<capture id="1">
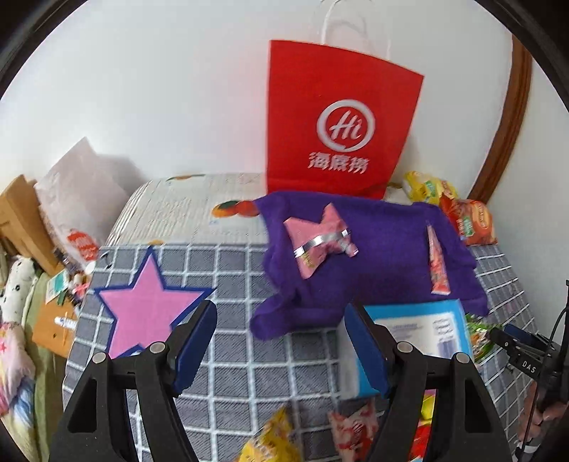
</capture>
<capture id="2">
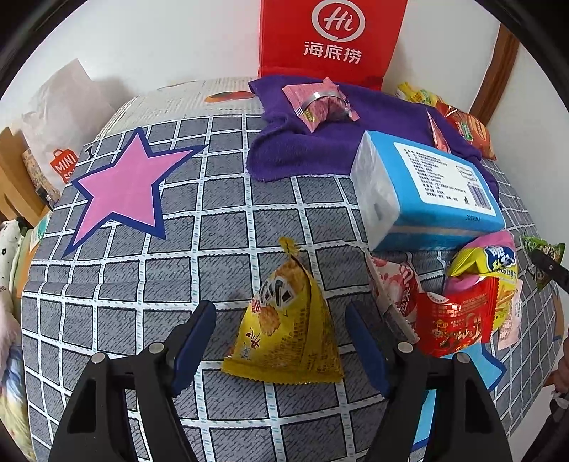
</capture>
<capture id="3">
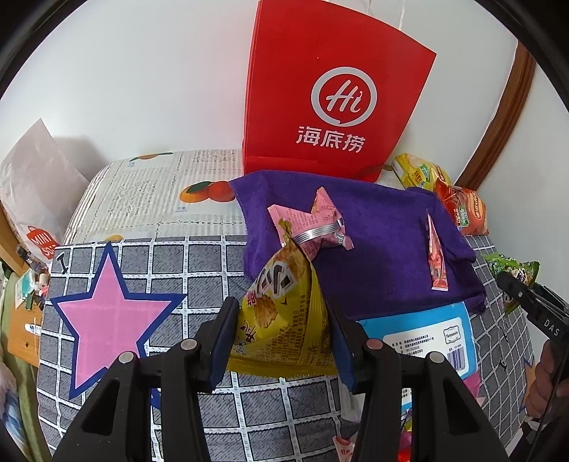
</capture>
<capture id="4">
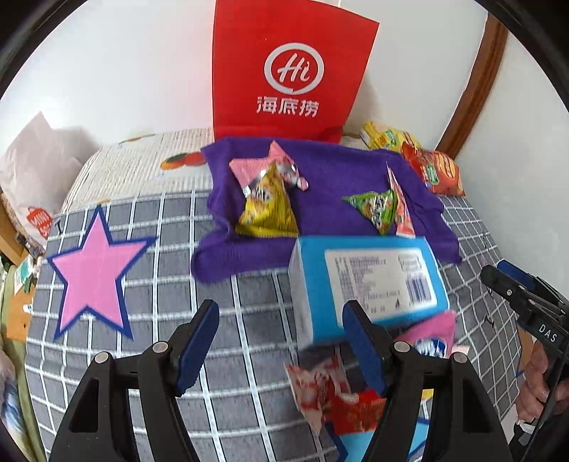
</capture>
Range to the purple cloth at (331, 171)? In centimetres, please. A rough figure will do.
34 cm
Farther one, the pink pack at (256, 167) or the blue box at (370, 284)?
the pink pack
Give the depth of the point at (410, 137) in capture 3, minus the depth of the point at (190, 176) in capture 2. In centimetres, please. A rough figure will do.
21 cm
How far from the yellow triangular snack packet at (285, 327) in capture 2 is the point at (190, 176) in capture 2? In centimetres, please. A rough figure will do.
17 cm
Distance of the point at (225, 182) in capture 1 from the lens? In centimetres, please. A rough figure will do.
42 cm
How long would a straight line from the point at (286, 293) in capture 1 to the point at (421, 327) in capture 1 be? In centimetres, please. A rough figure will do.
15 cm
